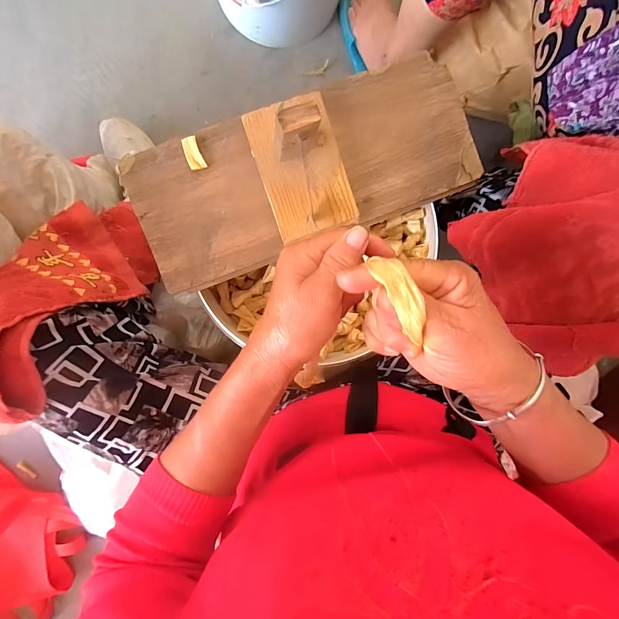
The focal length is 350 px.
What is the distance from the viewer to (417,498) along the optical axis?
236 millimetres

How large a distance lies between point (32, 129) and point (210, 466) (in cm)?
80.7

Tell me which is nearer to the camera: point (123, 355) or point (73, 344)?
point (73, 344)

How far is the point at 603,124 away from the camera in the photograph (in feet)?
1.178

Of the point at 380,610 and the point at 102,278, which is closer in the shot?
the point at 380,610

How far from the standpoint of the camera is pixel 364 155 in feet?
1.293

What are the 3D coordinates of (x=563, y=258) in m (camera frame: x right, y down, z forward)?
(0.235, -0.047, 0.320)

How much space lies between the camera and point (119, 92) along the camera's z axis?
27.51 inches

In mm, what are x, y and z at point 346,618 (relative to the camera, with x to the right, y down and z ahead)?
(18, 154, 172)

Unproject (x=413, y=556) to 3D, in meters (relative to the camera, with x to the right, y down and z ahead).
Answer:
(0.060, 0.142, 0.199)

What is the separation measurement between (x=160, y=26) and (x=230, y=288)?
0.624 m

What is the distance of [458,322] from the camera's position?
7.97 inches

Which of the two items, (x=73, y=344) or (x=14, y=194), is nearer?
(x=73, y=344)

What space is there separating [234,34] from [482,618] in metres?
0.912

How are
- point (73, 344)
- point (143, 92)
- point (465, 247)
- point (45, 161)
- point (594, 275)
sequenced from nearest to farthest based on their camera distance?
point (594, 275)
point (73, 344)
point (465, 247)
point (45, 161)
point (143, 92)

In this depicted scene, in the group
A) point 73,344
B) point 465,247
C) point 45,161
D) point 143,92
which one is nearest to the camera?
point 73,344

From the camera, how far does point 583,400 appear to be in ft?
2.151

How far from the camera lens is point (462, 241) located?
39.3 centimetres

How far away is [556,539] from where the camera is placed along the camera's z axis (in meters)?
0.205

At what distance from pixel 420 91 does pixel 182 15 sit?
0.594 metres

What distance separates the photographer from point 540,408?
23.0 centimetres

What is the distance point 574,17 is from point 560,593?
19.89 inches

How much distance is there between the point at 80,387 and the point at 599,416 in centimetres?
85.0
